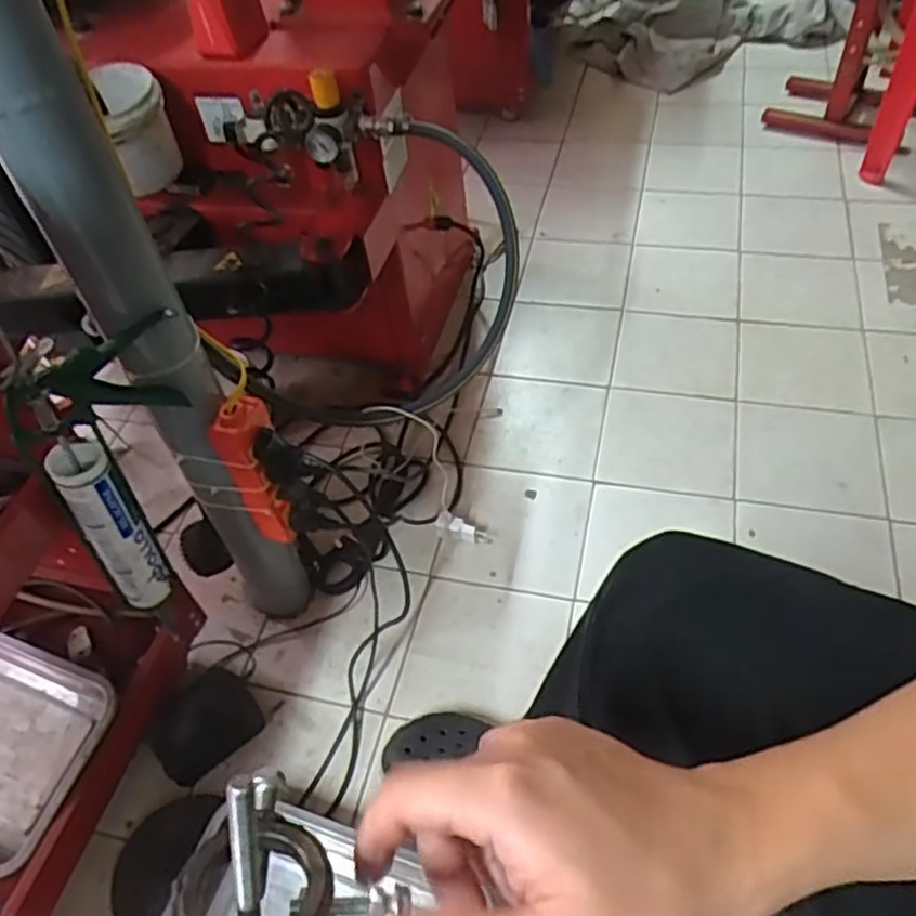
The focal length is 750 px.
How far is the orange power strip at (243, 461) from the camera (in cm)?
80.2
